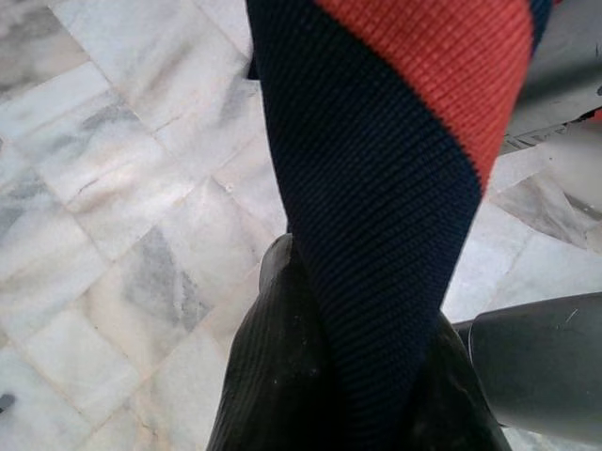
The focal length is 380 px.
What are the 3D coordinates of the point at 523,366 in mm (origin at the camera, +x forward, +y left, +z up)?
(243, -140, -93)

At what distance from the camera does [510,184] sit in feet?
2.868

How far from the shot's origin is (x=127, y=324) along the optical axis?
2.616 feet

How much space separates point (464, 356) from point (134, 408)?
864 mm

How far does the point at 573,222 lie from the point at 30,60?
4.527 feet

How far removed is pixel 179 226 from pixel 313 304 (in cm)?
83.2

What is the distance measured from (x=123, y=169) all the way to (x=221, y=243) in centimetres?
29.9

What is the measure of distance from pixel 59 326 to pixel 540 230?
42.28 inches

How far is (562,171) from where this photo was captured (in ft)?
2.894

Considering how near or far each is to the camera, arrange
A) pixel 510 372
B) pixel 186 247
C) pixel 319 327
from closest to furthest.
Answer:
pixel 319 327, pixel 510 372, pixel 186 247

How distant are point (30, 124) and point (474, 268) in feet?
3.618

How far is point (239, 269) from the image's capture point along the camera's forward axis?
821 mm

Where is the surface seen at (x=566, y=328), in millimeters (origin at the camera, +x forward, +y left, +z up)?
(230, -159, -65)

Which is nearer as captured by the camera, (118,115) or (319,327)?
(319,327)

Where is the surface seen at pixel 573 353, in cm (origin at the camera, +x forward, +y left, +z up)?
(22.0, -15.6, -7.7)

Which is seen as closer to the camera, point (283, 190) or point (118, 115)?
point (283, 190)

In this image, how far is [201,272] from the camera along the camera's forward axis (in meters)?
0.821

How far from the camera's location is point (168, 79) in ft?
3.073

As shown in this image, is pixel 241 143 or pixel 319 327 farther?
pixel 241 143

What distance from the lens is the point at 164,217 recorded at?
85.1 centimetres

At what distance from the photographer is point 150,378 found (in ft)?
2.536

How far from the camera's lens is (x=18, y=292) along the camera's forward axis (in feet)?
2.704

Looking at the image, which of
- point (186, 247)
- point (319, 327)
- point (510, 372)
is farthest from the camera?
point (186, 247)
